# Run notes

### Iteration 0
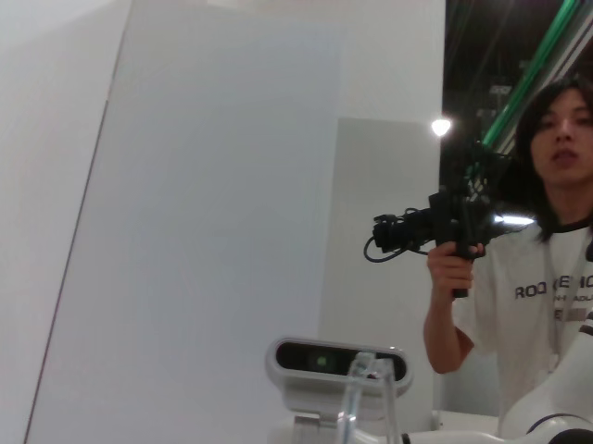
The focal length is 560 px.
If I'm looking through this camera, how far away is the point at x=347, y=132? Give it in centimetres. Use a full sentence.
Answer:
The range from the camera to the point at x=347, y=132 is 203.8cm.
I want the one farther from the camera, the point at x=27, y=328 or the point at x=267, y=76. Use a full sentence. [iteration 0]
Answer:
Seen from the camera, of the point at x=27, y=328 and the point at x=267, y=76 the further one is the point at x=267, y=76.

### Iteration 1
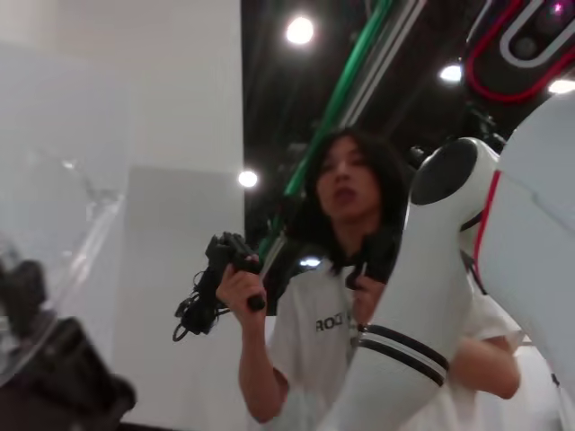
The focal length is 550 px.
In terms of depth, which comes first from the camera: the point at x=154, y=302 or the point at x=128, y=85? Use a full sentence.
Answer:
Of the point at x=128, y=85 and the point at x=154, y=302, the one nearer the lens is the point at x=128, y=85.
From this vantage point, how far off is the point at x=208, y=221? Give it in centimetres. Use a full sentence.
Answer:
The distance from the camera to the point at x=208, y=221 is 192.8cm.
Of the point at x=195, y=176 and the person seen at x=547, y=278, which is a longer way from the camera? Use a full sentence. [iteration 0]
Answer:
Of the two, the point at x=195, y=176 and the person seen at x=547, y=278, the farther is the person seen at x=547, y=278.
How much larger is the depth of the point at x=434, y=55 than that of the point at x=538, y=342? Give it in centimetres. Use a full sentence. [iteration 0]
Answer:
With the point at x=538, y=342 set to zero depth, the point at x=434, y=55 sits at 103.5cm.
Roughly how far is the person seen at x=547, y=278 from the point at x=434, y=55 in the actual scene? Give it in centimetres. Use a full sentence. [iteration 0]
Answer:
The actual distance between the person seen at x=547, y=278 and the point at x=434, y=55 is close to 126.2cm.
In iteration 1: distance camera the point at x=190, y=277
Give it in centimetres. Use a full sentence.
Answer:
Seen from the camera, the point at x=190, y=277 lies at a depth of 182.2cm.
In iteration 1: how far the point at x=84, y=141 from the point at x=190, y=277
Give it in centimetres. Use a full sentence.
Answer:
The real-world distance between the point at x=84, y=141 and the point at x=190, y=277 is approximately 99.6cm.
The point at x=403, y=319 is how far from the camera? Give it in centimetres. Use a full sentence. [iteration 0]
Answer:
The point at x=403, y=319 lies at roughly 177.7cm from the camera.
